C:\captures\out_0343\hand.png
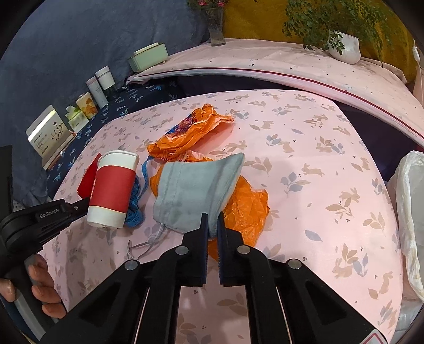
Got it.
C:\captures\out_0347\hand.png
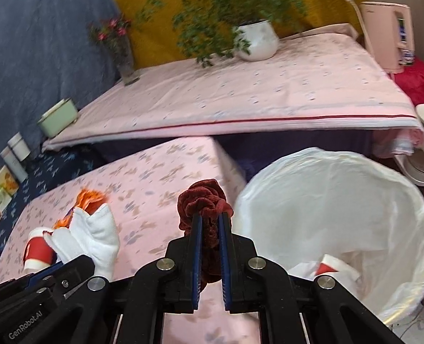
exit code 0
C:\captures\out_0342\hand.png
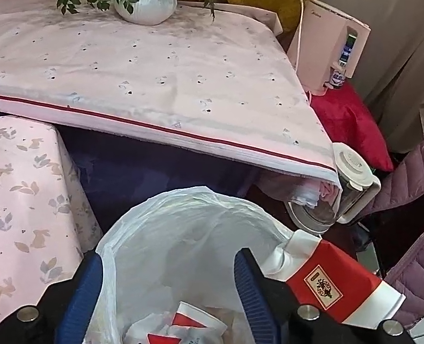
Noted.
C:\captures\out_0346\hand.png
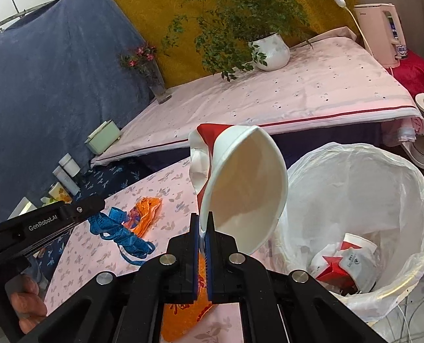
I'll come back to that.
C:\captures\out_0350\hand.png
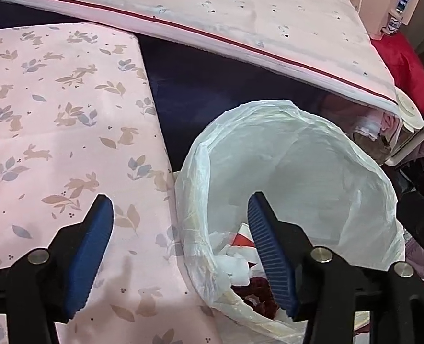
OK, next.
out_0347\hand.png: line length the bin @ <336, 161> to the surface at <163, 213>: 27cm.
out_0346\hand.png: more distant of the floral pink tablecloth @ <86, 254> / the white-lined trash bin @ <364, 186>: The floral pink tablecloth.
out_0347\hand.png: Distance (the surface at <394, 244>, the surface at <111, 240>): 34cm.
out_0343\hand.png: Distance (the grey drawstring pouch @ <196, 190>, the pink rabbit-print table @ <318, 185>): 13cm.
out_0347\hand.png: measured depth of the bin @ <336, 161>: 29cm.
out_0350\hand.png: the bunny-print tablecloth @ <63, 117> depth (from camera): 27cm.
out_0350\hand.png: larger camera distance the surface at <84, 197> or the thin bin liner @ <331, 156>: The thin bin liner @ <331, 156>.
